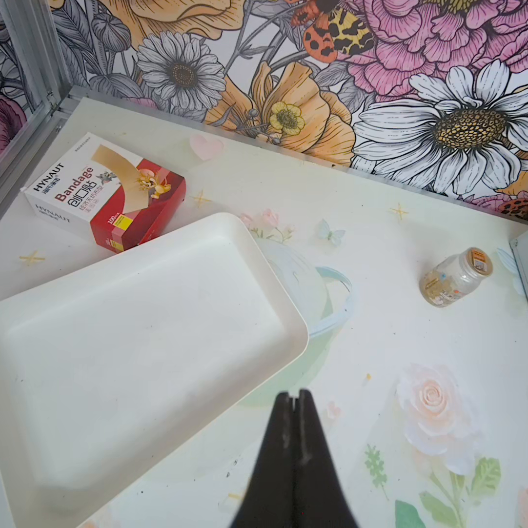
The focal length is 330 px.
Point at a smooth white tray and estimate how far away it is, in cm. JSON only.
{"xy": [142, 348], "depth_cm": 34.3}
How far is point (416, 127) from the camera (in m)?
0.53
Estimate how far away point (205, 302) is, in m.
0.39
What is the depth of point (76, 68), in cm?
51.0
